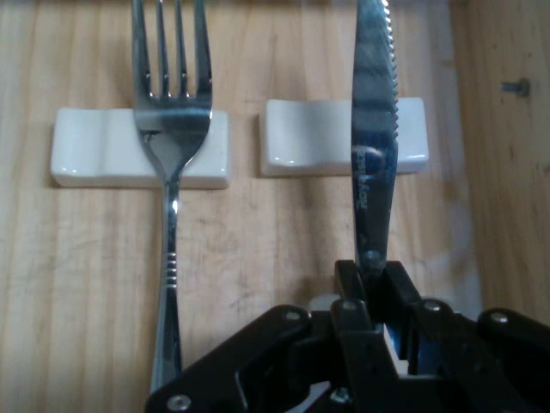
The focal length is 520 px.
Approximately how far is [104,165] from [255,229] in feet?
0.230

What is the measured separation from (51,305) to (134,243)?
0.042 meters

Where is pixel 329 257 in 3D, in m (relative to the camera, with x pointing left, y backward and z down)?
(-0.024, -0.234, 0.023)

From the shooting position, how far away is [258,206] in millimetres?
237

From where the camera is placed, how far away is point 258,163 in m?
0.241

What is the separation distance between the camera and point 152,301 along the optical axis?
223 mm

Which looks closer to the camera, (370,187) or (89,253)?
(370,187)

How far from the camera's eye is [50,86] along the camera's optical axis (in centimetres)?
24.2

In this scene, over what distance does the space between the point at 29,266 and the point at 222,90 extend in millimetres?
116

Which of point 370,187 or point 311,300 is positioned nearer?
point 370,187

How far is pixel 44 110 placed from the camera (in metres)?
0.239

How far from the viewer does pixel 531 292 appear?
0.206 metres

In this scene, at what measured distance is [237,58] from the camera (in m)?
0.253

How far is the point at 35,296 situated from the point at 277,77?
146mm

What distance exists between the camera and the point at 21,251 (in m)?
0.223

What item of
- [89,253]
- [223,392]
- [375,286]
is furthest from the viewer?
[89,253]

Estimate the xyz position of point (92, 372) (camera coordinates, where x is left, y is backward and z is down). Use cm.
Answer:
(7.5, -21.5, 6.8)
